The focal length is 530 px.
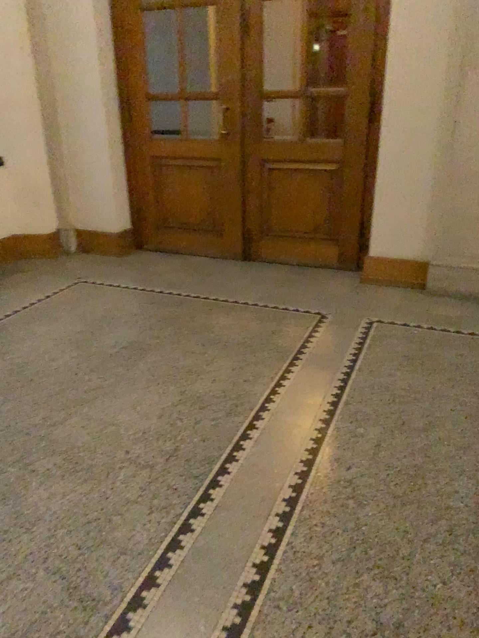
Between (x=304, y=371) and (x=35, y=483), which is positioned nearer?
(x=35, y=483)

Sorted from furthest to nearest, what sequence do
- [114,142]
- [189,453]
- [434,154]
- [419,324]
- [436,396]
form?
[114,142] > [434,154] > [419,324] > [436,396] > [189,453]

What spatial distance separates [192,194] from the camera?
4.84 meters

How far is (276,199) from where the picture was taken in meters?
4.55

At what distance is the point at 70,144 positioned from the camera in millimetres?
4797

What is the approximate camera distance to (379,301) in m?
3.88

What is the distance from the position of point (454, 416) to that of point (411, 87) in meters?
2.34

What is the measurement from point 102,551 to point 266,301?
7.84 ft

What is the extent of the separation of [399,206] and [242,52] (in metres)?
1.77

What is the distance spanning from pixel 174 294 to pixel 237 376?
54.7 inches

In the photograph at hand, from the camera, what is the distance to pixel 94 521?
1.91 metres

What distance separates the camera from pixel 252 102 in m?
4.34

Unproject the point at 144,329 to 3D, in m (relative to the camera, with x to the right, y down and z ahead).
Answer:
(-0.62, 0.11, 3.47)

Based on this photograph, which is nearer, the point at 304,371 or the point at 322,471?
the point at 322,471

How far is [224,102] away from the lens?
4.41 meters

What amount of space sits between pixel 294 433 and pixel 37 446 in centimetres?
114

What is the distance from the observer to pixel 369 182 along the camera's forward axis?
13.9 ft

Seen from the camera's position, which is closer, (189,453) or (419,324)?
(189,453)

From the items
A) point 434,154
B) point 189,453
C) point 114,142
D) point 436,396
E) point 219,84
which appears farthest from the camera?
point 114,142

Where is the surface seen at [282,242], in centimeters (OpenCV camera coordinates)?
(38, -62, 467)

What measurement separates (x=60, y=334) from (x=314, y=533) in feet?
7.28

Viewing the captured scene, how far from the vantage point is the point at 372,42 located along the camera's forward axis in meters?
3.83

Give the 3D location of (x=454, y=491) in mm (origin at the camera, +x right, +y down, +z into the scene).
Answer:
(823, 684, 2012)
